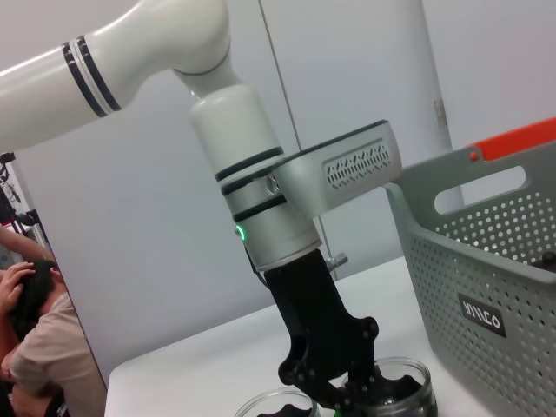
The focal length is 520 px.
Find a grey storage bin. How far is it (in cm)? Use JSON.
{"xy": [467, 255], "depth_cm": 37.6}
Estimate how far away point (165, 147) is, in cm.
79.6
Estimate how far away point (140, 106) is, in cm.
77.8
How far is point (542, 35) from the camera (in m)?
0.645
